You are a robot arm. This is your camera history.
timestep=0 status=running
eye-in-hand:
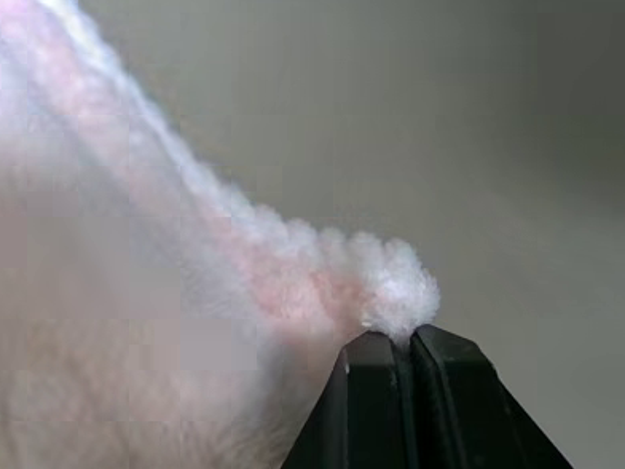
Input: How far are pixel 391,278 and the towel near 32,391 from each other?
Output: Around 53 millimetres.
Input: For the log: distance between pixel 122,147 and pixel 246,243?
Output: Around 24 millimetres.
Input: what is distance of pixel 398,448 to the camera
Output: Around 65 millimetres.
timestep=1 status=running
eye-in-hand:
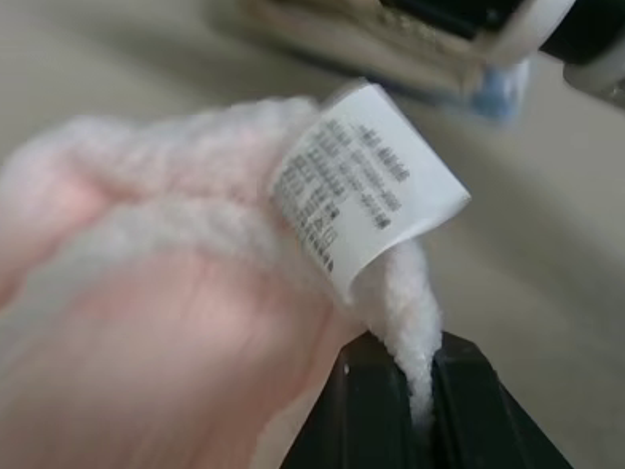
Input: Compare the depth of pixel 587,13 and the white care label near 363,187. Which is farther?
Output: Pixel 587,13.
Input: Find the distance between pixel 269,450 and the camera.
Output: Around 87 millimetres.
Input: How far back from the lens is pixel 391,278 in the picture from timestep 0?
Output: Around 93 millimetres.
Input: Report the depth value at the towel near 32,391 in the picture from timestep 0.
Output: Around 86 millimetres.
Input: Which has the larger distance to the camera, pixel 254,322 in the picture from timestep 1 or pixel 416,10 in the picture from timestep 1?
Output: Pixel 416,10 in the picture from timestep 1.
